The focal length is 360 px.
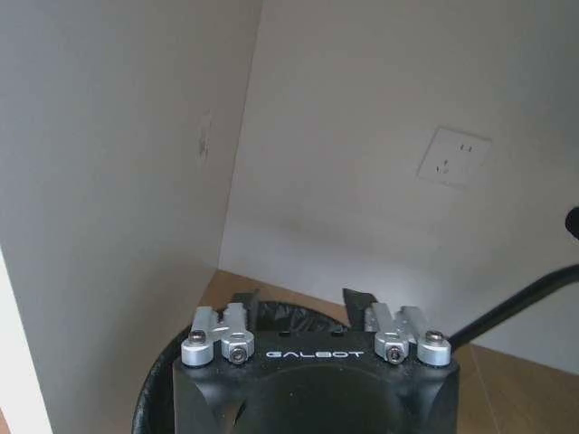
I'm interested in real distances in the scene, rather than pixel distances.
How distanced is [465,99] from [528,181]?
0.550 feet

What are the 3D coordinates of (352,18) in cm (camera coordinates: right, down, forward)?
(8.8, -26.7, 46.7)

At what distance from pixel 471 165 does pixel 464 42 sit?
172mm

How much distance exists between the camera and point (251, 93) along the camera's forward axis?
21.04 inches

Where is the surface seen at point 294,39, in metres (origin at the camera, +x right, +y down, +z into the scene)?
(0.012, -0.250, 0.489)

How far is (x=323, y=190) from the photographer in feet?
1.95

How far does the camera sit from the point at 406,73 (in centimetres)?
48.7

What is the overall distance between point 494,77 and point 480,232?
24.8 cm

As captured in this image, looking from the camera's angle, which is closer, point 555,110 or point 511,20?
point 511,20

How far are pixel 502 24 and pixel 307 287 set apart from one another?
0.52 m

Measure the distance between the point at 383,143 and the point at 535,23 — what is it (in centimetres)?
23.2

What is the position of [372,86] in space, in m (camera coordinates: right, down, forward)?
(0.122, -0.189, 0.501)

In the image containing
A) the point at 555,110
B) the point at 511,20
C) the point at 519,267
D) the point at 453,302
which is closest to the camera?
the point at 511,20

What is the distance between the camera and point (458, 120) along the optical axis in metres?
0.51

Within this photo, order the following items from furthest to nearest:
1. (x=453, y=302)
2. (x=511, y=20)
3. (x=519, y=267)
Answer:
(x=453, y=302) > (x=519, y=267) > (x=511, y=20)

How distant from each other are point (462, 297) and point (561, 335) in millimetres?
222

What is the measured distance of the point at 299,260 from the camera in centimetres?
67.6

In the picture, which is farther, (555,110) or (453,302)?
(453,302)

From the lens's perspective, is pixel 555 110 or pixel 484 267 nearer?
pixel 555 110

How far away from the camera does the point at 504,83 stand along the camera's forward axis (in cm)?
47.9

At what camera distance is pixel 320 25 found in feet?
1.56

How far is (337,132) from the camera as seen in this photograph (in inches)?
21.27

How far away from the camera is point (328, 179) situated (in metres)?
0.58
